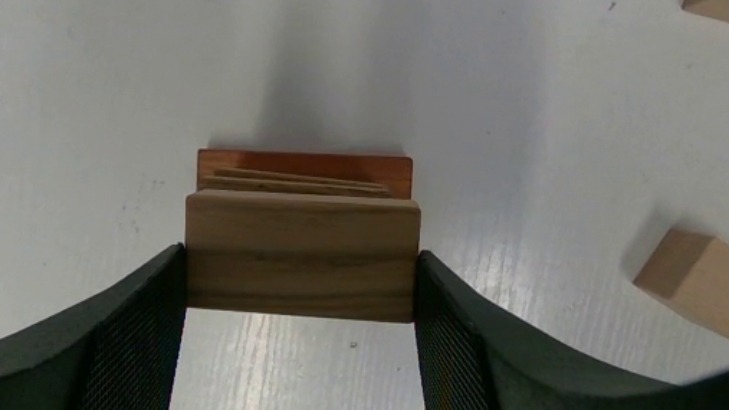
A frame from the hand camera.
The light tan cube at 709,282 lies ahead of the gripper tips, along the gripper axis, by 31 mm.
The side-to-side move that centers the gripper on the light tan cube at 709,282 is 155 mm right.
